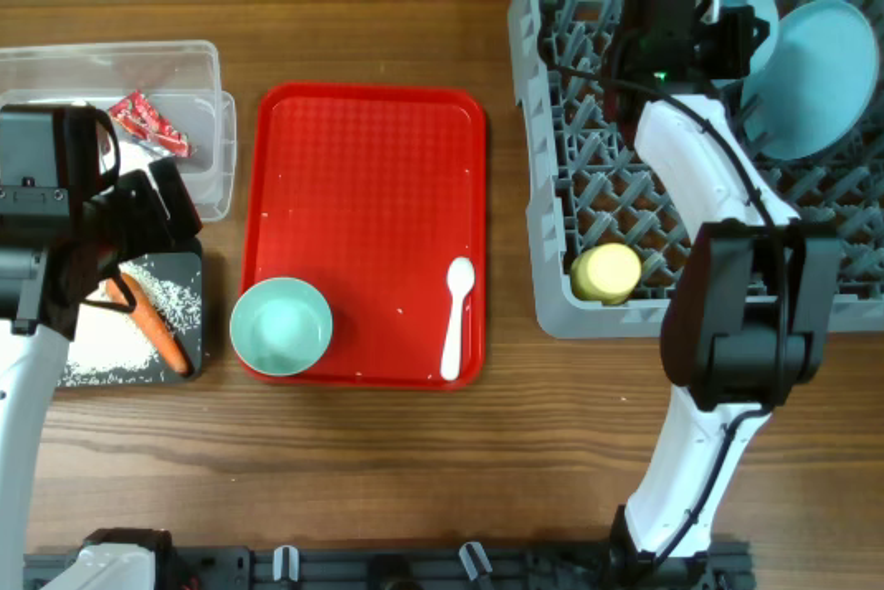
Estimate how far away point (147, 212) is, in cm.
60.9
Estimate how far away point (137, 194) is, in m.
0.605
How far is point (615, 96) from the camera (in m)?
0.676
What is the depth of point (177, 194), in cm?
62.5
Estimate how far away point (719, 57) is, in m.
0.751
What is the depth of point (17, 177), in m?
0.478
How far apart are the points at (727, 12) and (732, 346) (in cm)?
38.8
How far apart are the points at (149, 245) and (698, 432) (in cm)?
45.5
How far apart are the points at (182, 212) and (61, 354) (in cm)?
20.4
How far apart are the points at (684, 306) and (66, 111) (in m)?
0.444
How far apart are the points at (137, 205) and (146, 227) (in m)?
0.018
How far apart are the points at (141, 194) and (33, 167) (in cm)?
13.2
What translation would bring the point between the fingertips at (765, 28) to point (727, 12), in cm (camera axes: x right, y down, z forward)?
-7.6, 1.0, -7.3
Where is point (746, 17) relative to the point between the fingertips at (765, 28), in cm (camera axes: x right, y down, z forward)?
-6.4, 1.9, -8.4
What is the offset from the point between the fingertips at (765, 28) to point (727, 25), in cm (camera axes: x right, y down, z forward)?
-7.6, 2.3, -7.3
